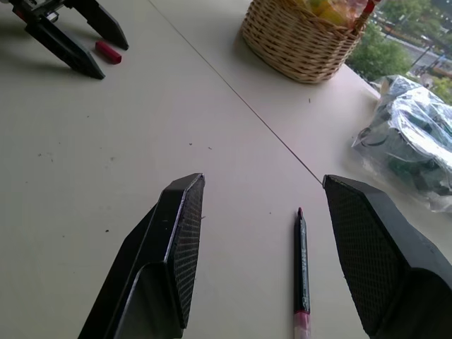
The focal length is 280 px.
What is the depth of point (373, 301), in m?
0.07
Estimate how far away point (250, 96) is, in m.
0.43
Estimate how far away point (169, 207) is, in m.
0.07
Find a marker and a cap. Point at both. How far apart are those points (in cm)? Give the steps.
Marker: at (301, 268), depth ≈ 25.0 cm
Cap: at (108, 51), depth ≈ 34.0 cm
Difference in the image plane ≈ 31.6 cm
Depth difference = 34.0 - 25.0 = 9.0 cm
Total distance = √(difference in the image plane² + depth difference²) = √(31.6² + 9.0²) = 32.9 cm
